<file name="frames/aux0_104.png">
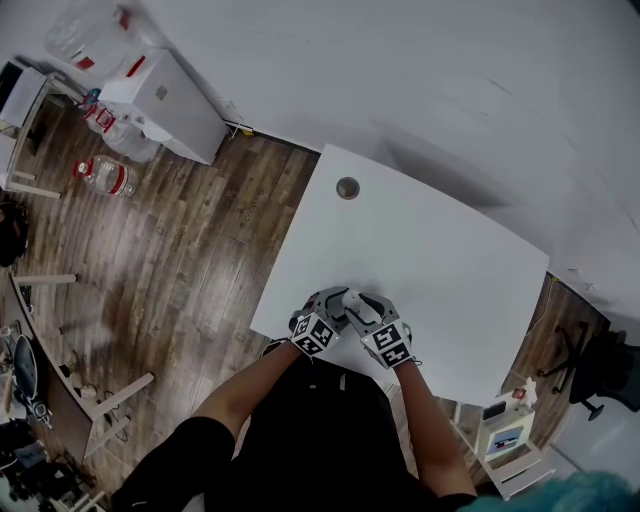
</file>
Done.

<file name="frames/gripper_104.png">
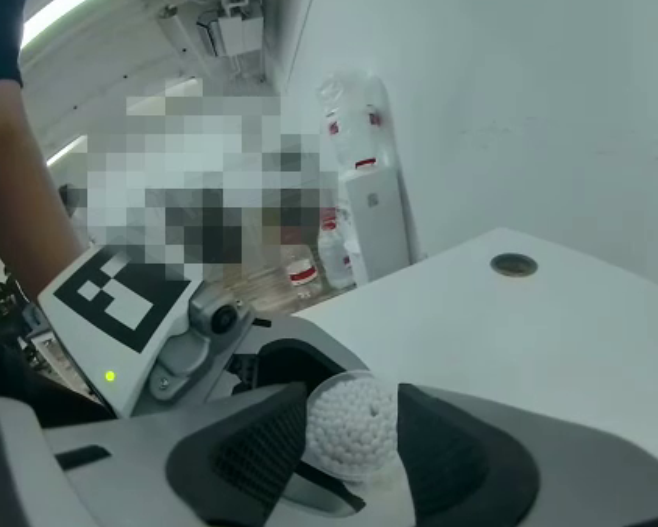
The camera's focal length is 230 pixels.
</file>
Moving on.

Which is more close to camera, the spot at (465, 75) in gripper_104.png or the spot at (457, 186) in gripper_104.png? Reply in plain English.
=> Weighing the spot at (465, 75) in gripper_104.png against the spot at (457, 186) in gripper_104.png for camera distance, the nearer is the spot at (465, 75) in gripper_104.png.
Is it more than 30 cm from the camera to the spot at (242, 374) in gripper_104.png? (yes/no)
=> no
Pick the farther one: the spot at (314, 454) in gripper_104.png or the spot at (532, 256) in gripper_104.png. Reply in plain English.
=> Of the spot at (314, 454) in gripper_104.png and the spot at (532, 256) in gripper_104.png, the more distant from the viewpoint is the spot at (532, 256) in gripper_104.png.
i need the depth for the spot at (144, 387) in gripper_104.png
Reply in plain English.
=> The estimated depth of the spot at (144, 387) in gripper_104.png from the camera is 9.5 cm.
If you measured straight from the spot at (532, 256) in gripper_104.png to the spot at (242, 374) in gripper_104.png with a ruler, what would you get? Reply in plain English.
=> The straight-line distance between the spot at (532, 256) in gripper_104.png and the spot at (242, 374) in gripper_104.png is 39.9 cm.
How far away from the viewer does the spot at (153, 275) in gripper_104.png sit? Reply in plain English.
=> Measured from the camera, the spot at (153, 275) in gripper_104.png is 11.3 cm away.
